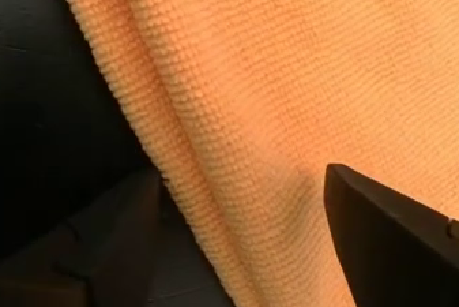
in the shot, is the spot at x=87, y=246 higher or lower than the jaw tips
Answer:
Lower
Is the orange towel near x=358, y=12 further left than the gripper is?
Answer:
No
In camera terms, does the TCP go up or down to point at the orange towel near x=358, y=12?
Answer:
Up
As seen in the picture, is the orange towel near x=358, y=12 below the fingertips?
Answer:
No
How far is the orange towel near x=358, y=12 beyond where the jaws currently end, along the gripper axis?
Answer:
2.9 centimeters
